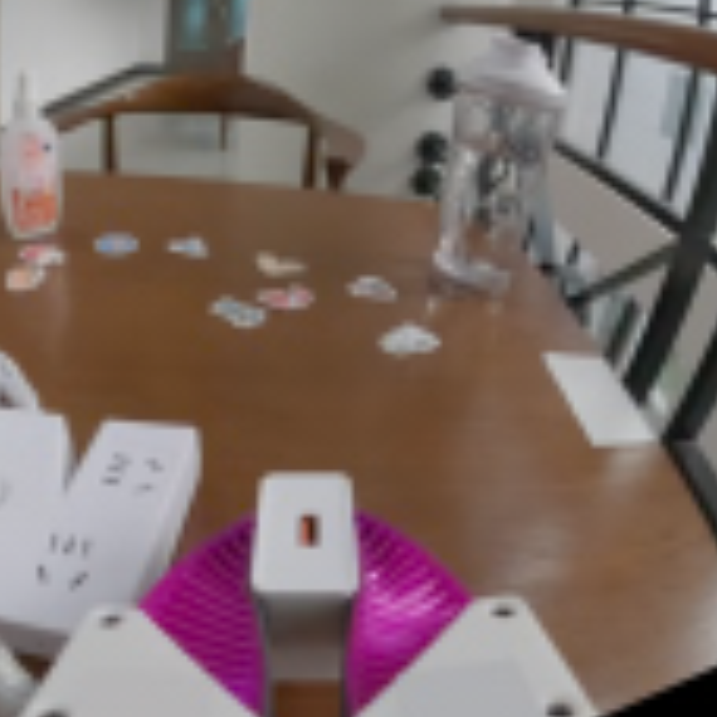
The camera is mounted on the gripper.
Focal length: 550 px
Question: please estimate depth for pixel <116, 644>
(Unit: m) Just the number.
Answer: 0.083

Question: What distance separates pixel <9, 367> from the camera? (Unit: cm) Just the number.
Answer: 24.6

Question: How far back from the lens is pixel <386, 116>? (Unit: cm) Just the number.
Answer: 138.9

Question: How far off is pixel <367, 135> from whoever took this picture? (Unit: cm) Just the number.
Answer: 141.3

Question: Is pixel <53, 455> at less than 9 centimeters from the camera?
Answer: no

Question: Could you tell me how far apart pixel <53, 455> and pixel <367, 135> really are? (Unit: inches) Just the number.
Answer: 54.5

